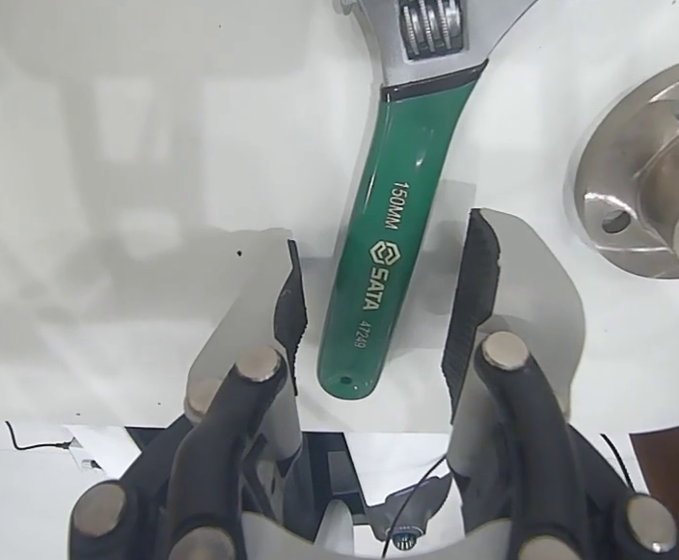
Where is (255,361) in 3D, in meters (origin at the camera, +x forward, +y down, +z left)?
(0.090, 0.016, 0.017)

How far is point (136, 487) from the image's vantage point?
77 millimetres

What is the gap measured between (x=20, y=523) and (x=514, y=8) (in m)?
2.235

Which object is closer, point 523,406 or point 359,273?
point 523,406

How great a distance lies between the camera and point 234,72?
0.338ft

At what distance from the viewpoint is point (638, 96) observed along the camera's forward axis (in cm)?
9.1

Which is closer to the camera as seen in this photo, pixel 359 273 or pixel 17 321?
pixel 359 273

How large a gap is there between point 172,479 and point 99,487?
12 millimetres

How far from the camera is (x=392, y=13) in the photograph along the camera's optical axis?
83 mm

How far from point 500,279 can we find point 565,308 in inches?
0.58

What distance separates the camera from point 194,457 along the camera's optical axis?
0.074 metres

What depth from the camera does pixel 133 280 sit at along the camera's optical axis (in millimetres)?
148

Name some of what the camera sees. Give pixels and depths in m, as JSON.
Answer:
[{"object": "white table", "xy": [74, 47], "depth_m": 0.104}, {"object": "green-handled steel adjustable wrench", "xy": [421, 98], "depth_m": 0.094}]

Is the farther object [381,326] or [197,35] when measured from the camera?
[381,326]

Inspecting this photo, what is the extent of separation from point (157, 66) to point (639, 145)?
0.357 ft

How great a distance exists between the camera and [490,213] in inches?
4.49

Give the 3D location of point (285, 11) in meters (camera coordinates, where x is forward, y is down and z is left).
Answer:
(0.093, -0.055, 0.012)

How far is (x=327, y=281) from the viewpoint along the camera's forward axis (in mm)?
139
